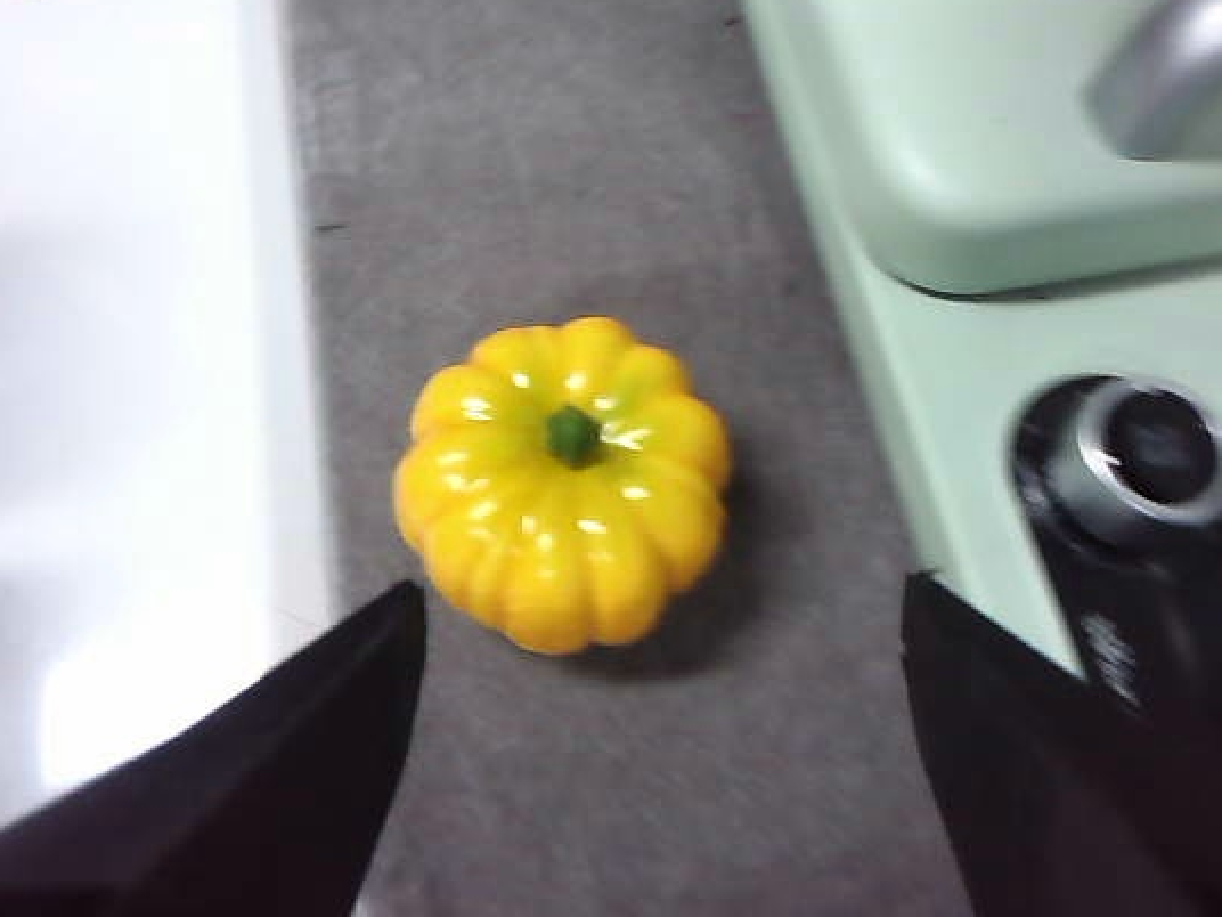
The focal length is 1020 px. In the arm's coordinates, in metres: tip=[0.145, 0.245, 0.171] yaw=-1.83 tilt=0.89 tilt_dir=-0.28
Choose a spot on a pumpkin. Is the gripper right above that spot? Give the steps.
Pumpkin: pixel (566, 484)
Spot straight below the gripper: (645, 789)
Gap right in the picture ≈ -0.019 m
Gap up in the picture ≈ 0.057 m
Picture right, in the arm's axes = (cos(yaw), sin(yaw)) = (cos(-1.83), sin(-1.83)) = (-0.256, -0.967)
Picture up, in the arm's axes = (-sin(yaw), cos(yaw)) = (0.967, -0.256)
Move = gap right × picture right + gap up × picture up = -0.019 × (-0.256, -0.967) + 0.057 × (0.967, -0.256) = (0.060, 0.004) m
Target = tip + move = (0.145, 0.245) + (0.060, 0.004) = (0.205, 0.249) m
Distance to move = √(0.060² + 0.004²) = 0.060 m
Lined up (within 0.02 m)? 0.060 ≥ 0.02, so no
